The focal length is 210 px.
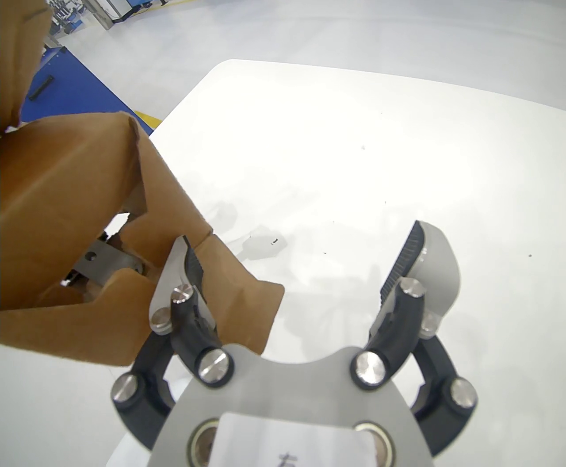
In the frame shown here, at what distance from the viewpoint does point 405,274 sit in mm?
83

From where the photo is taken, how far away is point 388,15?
5.534ft

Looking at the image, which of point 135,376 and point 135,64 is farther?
point 135,64

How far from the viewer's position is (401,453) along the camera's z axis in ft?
0.14

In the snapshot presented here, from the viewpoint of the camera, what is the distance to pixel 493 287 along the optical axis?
22.8 centimetres

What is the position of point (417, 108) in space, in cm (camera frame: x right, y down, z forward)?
(21.4, -19.5, 35.3)

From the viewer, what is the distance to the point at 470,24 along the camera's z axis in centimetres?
140.8

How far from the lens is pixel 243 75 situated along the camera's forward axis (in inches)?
21.18

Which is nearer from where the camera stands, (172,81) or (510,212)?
(510,212)

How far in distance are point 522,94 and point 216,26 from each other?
3.18m

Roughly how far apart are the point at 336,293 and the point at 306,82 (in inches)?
17.39

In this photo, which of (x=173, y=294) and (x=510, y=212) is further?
(x=510, y=212)

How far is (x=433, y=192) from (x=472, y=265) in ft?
0.34

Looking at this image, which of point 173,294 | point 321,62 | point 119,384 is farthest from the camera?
point 321,62

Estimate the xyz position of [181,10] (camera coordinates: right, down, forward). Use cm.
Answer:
(-183.0, -357.5, 325.7)

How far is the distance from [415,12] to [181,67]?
2.35m

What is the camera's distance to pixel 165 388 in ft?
0.23

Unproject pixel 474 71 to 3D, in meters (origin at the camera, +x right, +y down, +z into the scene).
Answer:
(1.113, -0.931, 1.220)

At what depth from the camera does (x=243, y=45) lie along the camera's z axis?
6.854 feet

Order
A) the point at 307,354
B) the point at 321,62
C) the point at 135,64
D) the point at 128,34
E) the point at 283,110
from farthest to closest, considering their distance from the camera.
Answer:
the point at 128,34 > the point at 135,64 > the point at 321,62 > the point at 283,110 > the point at 307,354

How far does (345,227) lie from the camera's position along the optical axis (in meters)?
0.30

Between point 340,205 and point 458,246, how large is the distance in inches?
5.96

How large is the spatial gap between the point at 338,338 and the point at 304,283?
0.08 metres
